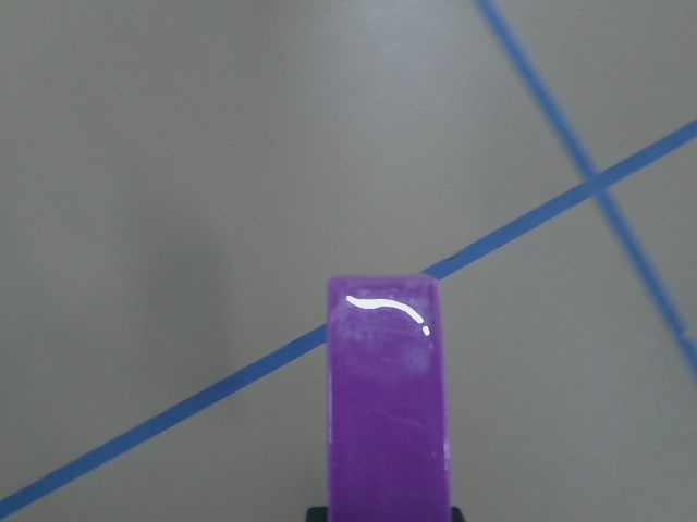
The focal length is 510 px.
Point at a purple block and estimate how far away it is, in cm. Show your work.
Position in the image: (388, 421)
Edges: (328, 400), (444, 398)
Apparent size = √((444 - 328)² + (400 - 398)²) = 116 px
Physical size ≈ 3.1 cm
Depth = focal length · physical size / apparent size = 510 · 3.1 / 116 = 13.6 cm
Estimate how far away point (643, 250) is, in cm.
30.8
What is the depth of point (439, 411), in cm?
13.6
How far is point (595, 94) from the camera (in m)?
0.320
